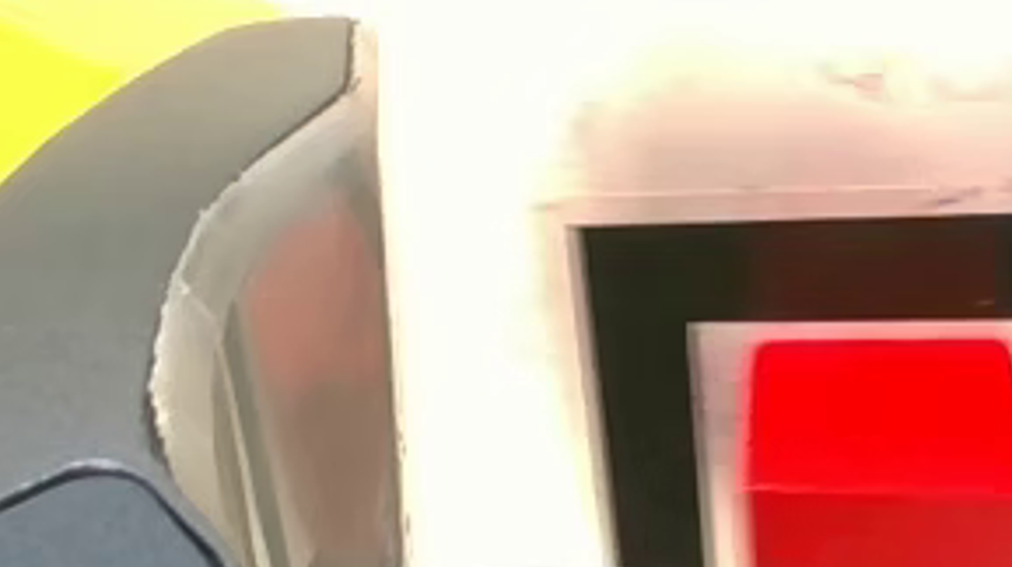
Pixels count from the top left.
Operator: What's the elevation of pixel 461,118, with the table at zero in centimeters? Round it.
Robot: 0cm.
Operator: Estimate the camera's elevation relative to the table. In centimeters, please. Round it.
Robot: 20cm.
